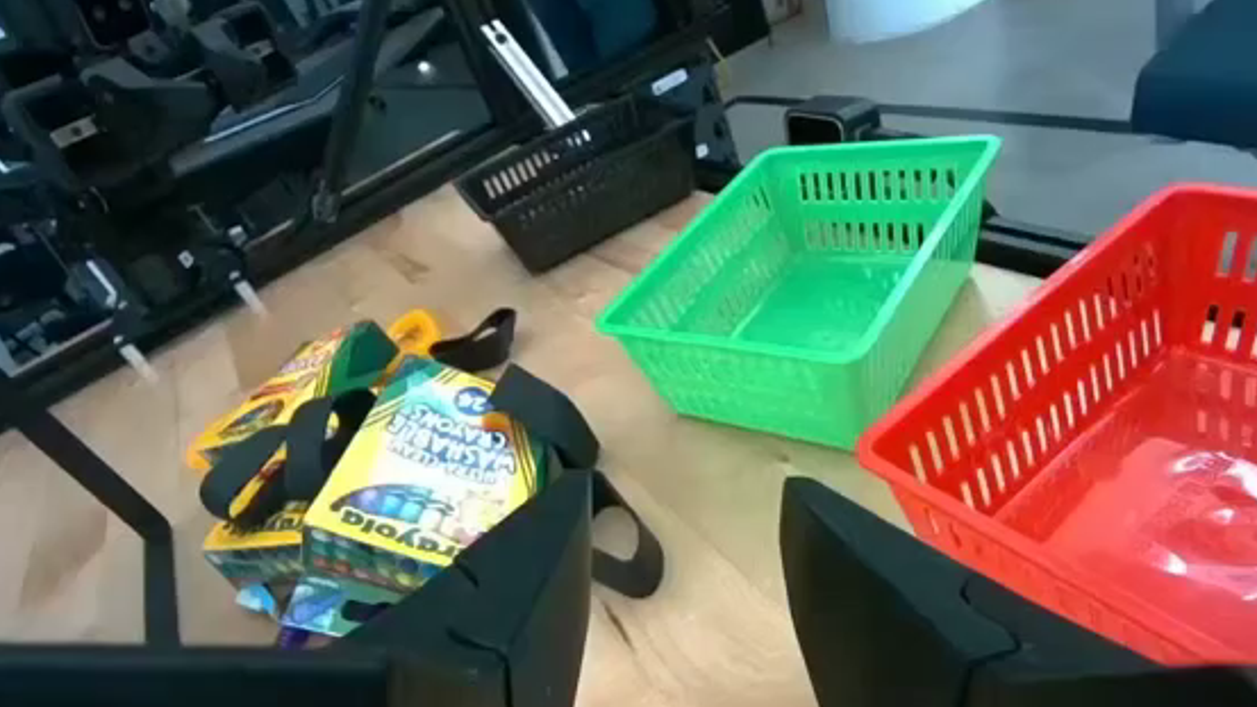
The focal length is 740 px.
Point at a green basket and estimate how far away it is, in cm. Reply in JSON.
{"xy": [773, 323], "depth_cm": 40.3}
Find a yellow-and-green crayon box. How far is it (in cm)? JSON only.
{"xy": [446, 462], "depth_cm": 30.2}
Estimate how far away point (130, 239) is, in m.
0.650
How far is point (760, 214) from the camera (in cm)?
41.1
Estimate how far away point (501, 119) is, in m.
0.822
